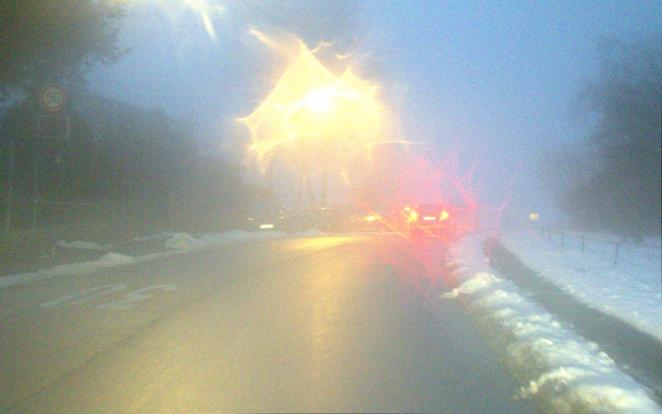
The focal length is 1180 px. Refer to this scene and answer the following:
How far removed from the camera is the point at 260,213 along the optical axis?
50.7 metres

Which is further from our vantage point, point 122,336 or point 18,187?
point 18,187

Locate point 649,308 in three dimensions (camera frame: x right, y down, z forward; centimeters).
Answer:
(343, 112, 1262)

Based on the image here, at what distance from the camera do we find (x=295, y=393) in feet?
28.4

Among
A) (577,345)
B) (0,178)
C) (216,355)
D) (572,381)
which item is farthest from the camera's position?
(0,178)

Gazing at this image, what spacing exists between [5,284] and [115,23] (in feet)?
60.4

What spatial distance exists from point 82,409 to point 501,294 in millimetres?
7225

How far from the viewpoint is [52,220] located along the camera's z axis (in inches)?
1235

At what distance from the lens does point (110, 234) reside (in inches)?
1292

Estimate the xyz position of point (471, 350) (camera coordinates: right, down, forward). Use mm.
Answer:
(1336, 1375, 11089)

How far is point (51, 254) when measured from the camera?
84.0 feet

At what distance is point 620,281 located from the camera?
1602 cm

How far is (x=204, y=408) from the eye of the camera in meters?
8.02

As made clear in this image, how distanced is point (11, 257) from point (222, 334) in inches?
486

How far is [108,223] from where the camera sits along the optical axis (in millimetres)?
32576

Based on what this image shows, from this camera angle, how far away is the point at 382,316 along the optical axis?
13.7 m

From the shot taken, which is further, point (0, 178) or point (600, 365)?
point (0, 178)

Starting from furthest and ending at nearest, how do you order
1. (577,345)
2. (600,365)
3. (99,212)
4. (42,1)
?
(99,212)
(42,1)
(577,345)
(600,365)

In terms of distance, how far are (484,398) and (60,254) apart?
18728 millimetres

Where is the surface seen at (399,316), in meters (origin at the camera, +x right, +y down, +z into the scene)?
(0.81, 1.31, 13.62)

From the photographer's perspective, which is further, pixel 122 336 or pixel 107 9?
pixel 107 9

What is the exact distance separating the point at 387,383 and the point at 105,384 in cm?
215

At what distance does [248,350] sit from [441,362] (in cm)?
192
